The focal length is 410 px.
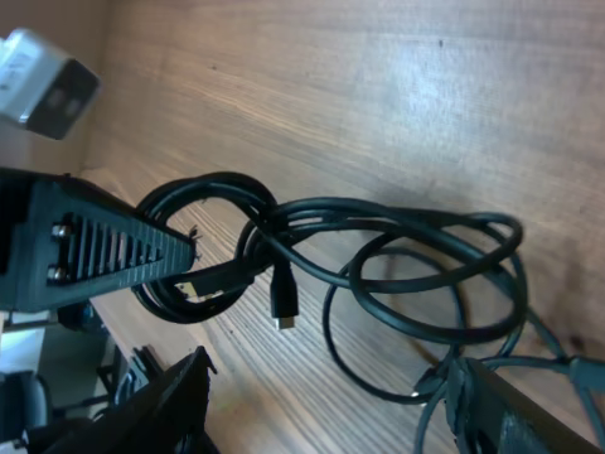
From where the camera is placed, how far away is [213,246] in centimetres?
48.2

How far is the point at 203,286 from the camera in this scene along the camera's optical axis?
234 mm

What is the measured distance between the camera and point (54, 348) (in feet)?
8.03

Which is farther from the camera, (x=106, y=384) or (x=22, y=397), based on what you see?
(x=106, y=384)

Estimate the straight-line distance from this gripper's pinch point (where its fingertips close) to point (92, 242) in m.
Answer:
0.16

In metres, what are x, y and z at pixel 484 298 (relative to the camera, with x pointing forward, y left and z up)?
(0.254, -0.117, -0.046)

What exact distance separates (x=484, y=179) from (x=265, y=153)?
0.23m

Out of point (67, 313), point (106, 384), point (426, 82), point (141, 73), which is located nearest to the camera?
point (426, 82)

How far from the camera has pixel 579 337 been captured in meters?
0.21

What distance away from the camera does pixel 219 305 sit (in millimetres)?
243

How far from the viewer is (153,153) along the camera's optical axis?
0.60 metres

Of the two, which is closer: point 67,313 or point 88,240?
point 88,240

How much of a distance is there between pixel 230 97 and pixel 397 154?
24.0 cm

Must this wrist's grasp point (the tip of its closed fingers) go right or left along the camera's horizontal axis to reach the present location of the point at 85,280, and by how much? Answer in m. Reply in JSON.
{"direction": "left", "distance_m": 0.114}

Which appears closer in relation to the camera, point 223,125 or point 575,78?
point 575,78

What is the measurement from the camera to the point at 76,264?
8.23 inches

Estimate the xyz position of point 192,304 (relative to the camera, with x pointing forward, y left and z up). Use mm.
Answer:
(238, 62, -44)

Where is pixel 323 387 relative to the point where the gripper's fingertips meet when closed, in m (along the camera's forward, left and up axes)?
(0.258, -0.011, -0.104)

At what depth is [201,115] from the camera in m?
0.51

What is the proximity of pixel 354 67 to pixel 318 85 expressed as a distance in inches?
1.66

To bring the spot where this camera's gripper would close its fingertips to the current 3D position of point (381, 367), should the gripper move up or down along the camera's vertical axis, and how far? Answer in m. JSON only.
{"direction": "down", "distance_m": 0.073}

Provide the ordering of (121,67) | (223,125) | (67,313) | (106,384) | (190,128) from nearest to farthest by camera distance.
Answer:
(223,125)
(190,128)
(121,67)
(67,313)
(106,384)

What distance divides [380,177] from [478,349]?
14.3cm

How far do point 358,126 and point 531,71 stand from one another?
0.440 ft

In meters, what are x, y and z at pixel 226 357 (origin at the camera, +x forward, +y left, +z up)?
(0.456, 0.083, -0.143)

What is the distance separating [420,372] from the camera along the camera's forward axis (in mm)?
286

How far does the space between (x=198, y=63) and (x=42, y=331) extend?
240.0 cm
